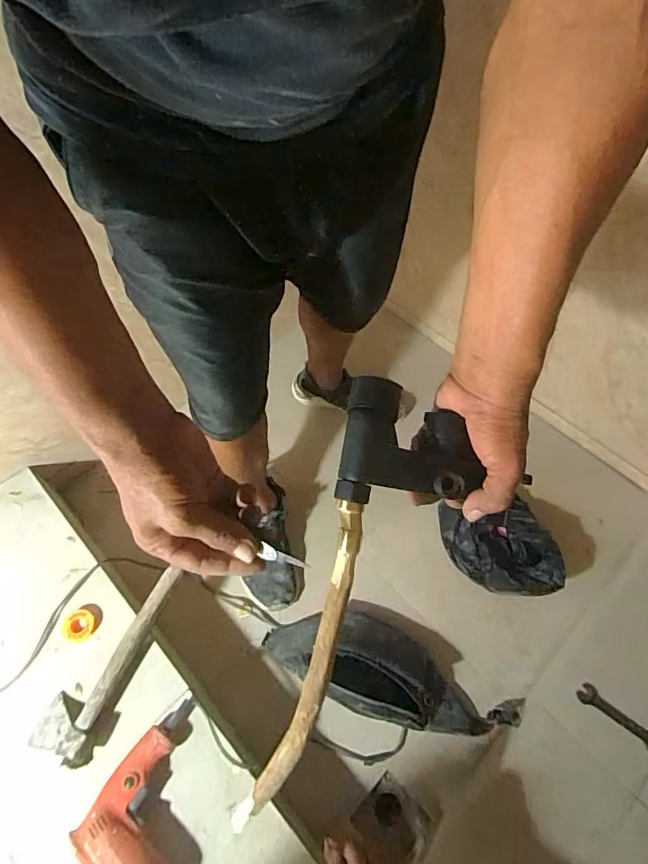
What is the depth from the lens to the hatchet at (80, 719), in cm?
78.7
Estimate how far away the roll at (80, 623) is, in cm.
82.0
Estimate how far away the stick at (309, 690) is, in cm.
38.5
